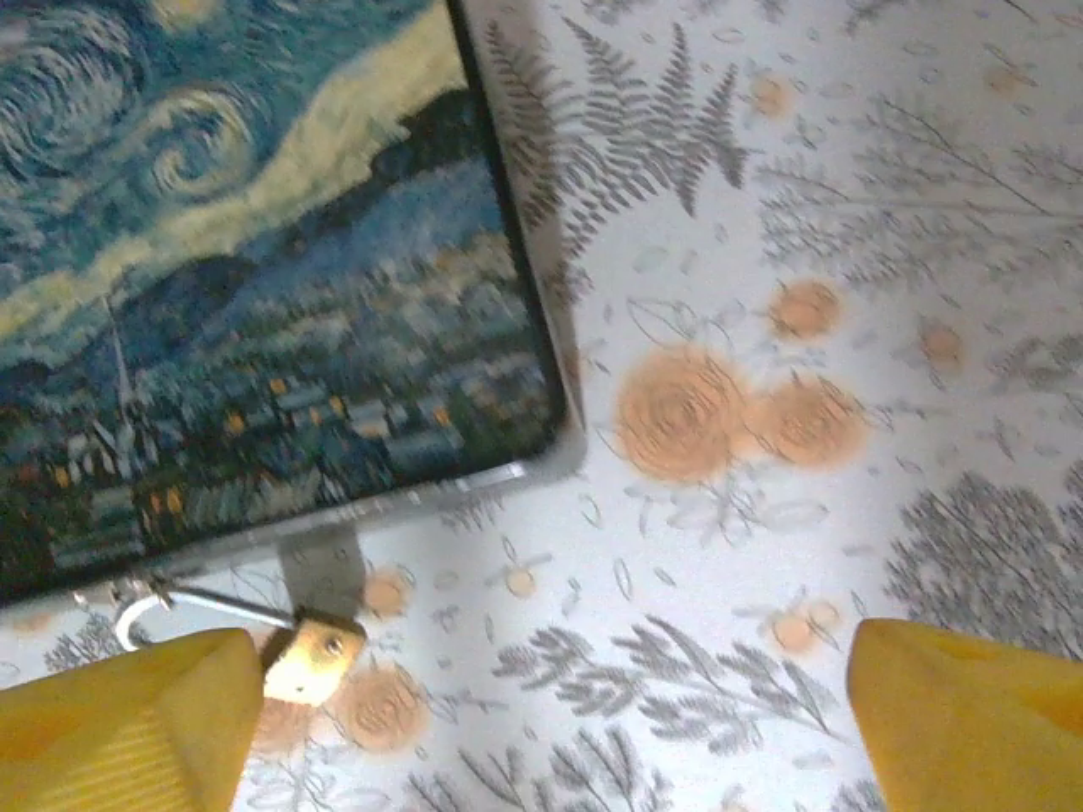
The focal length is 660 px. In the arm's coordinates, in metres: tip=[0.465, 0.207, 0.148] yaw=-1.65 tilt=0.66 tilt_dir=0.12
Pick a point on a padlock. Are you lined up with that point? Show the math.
Padlock: pixel (313, 657)
Spot straight below the gripper: (609, 592)
Offset right in the image: about -0.095 m
Offset up in the image: about -0.019 m
Image right, in the arm's axes = (cos(yaw), sin(yaw)) = (cos(-1.65), sin(-1.65)) = (-0.079, -0.997)
Image up, in the arm's axes = (-sin(yaw), cos(yaw)) = (0.997, -0.079)
Move = offset right * image right + offset up * image up = -0.095 * (-0.079, -0.997) + (-0.019) * (0.997, -0.079) = (-0.011, 0.096) m
New position = tip + move = (0.465, 0.207) + (-0.011, 0.096) = (0.454, 0.303) m
Distance to move = sqrt((-0.011)^2 + 0.096^2) = 0.097 m
Lined up (within 0.02 m)? 0.097 >= 0.02, so no
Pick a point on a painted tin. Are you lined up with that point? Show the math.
Painted tin: pixel (256, 254)
Spot straight below the gripper: (609, 592)
Offset right in the image: about -0.079 m
Offset up in the image: about 0.087 m
Image right, in the arm's axes = (cos(yaw), sin(yaw)) = (cos(-1.65), sin(-1.65)) = (-0.079, -0.997)
Image up, in the arm's axes = (-sin(yaw), cos(yaw)) = (0.997, -0.079)
Move = offset right * image right + offset up * image up = -0.079 * (-0.079, -0.997) + 0.087 * (0.997, -0.079) = (0.093, 0.072) m
New position = tip + move = (0.465, 0.207) + (0.093, 0.072) = (0.558, 0.279) m
Distance to move = sqrt(0.093^2 + 0.072^2) = 0.118 m
Lined up (within 0.02 m)? 0.118 >= 0.02, so no
